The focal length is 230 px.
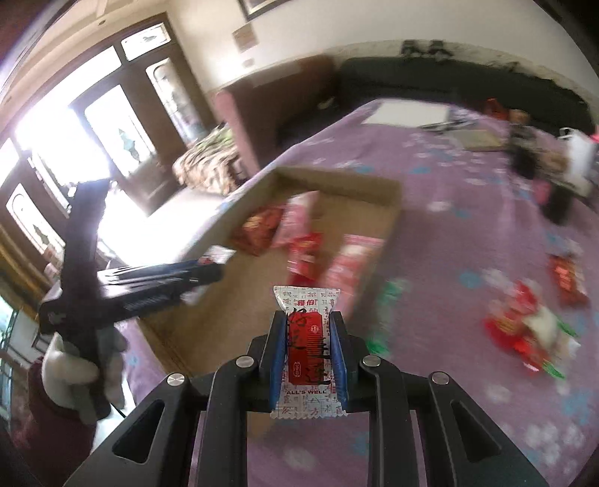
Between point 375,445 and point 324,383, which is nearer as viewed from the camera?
point 375,445

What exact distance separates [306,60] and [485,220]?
166.7 centimetres

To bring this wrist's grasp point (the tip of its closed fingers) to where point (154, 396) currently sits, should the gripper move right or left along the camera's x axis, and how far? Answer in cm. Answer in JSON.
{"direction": "left", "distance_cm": 5.1}

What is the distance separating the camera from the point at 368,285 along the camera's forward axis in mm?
215

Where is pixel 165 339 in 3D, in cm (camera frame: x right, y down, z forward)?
(-17.1, 10.0, 23.1)

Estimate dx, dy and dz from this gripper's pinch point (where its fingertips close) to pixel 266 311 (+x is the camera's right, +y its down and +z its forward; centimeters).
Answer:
(-3.9, 1.6, 9.2)

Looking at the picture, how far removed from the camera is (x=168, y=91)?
200.3cm

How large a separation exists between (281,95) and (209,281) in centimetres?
141.3

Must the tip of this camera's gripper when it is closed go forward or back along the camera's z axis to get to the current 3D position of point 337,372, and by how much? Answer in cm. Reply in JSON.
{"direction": "back", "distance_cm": 4.8}

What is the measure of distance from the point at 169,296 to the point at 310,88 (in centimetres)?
165.5

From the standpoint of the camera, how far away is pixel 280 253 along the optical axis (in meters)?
0.27

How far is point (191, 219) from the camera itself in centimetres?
193.6

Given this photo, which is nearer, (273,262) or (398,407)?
(398,407)

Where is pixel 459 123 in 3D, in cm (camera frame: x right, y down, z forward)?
(34.8, -30.5, 36.7)

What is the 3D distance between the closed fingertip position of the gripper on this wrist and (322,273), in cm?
10.1

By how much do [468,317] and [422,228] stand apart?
0.373ft

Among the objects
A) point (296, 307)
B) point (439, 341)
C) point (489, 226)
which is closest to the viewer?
point (296, 307)

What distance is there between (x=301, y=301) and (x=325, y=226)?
0.17 meters

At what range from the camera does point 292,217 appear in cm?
27.8

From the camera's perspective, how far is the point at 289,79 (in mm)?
1140

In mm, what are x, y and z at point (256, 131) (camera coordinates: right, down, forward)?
(-291, -753, 1203)

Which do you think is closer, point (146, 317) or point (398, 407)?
point (398, 407)

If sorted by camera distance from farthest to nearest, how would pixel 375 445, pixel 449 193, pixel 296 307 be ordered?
pixel 449 193 > pixel 296 307 > pixel 375 445

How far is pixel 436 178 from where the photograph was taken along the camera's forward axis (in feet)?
0.92

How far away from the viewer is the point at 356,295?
175 millimetres

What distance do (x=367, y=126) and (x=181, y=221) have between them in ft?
6.73

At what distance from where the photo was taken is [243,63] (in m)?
1.77
